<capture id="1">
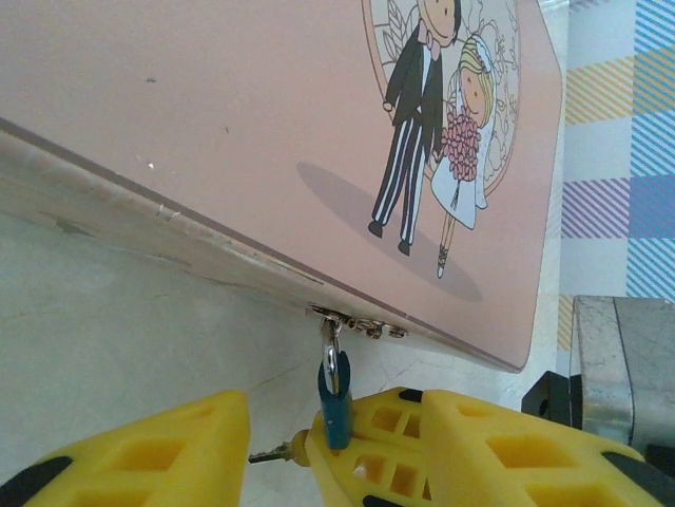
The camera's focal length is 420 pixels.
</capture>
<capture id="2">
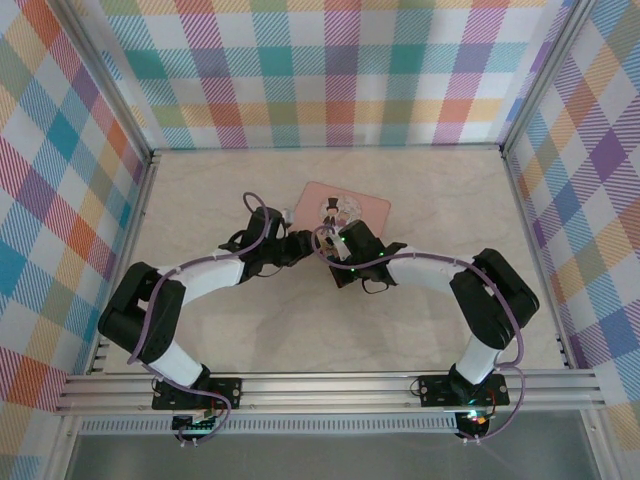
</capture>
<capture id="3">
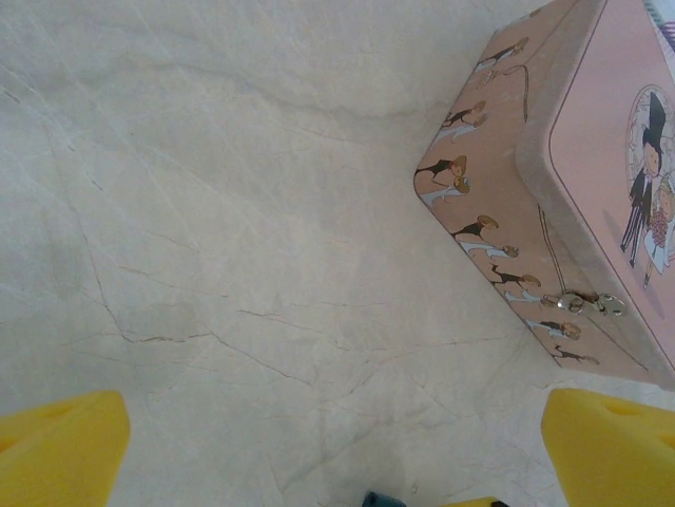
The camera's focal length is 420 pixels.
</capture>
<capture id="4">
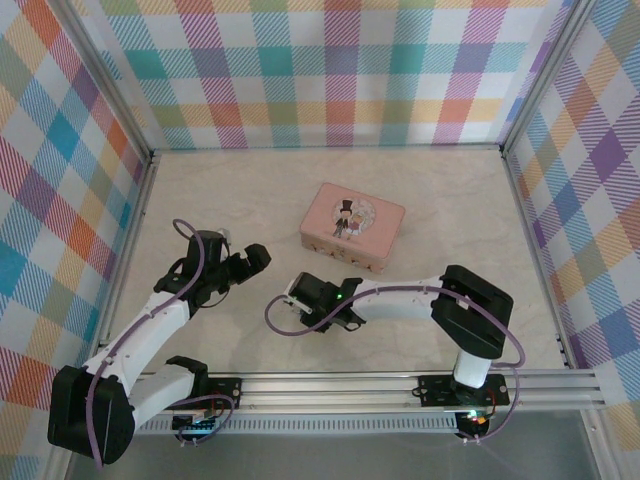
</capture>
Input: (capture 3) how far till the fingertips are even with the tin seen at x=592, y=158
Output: Around 14.7cm forward.
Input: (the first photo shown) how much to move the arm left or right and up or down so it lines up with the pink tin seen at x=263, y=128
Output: It needs 1.4cm left and 5.9cm up.
